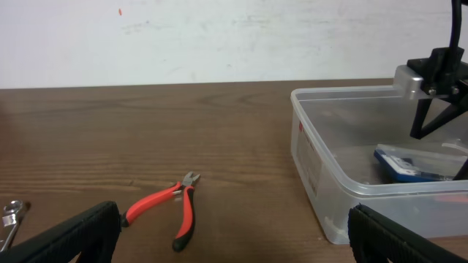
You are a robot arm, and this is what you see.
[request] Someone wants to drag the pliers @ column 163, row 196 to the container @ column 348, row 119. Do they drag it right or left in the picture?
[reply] right
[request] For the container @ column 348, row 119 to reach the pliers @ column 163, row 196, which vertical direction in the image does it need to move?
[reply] down
